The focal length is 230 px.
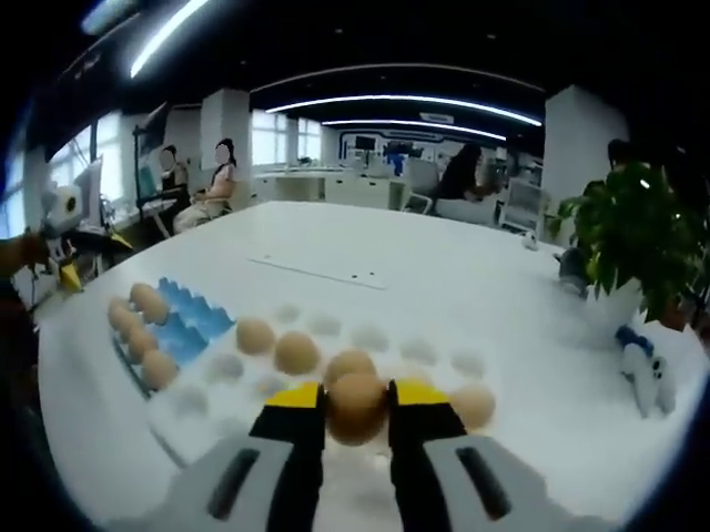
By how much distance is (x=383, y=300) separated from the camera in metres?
0.347

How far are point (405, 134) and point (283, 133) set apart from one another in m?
3.113

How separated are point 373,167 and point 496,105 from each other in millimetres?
2976

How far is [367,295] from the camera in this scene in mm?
360

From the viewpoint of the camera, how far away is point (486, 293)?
374mm

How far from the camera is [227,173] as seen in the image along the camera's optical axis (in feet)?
6.230

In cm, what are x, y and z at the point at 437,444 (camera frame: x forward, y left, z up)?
(5.3, -2.4, -5.2)

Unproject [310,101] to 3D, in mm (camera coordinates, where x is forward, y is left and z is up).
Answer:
(4015, 1045, 3785)

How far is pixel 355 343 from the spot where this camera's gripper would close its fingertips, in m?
0.102

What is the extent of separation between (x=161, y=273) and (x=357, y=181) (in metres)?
2.431

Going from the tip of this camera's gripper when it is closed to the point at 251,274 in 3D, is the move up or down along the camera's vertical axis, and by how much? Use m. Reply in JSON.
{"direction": "up", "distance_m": 0.053}

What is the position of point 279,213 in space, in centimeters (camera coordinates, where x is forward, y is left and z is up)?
(83.9, 30.2, 23.1)

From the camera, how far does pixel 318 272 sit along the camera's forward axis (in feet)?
1.392

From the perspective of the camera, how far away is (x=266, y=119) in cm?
443.3

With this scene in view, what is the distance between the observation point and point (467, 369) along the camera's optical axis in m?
0.212

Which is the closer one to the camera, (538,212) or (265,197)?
(538,212)

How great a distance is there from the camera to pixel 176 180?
195.3 centimetres

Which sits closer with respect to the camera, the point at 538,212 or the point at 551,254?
the point at 551,254

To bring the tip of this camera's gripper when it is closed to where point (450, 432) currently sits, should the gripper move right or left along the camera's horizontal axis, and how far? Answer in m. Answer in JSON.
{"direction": "right", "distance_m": 0.019}

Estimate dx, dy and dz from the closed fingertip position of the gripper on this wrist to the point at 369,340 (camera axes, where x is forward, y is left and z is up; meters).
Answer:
(0.105, -0.001, -0.014)

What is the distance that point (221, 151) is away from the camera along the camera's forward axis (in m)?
1.892

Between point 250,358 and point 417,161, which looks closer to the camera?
point 250,358

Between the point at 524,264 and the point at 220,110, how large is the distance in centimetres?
463.9

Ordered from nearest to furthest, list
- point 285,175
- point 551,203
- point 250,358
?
1. point 250,358
2. point 551,203
3. point 285,175

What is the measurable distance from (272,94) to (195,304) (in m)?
5.409

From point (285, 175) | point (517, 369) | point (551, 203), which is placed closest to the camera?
point (517, 369)

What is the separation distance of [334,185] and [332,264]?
243.5 centimetres
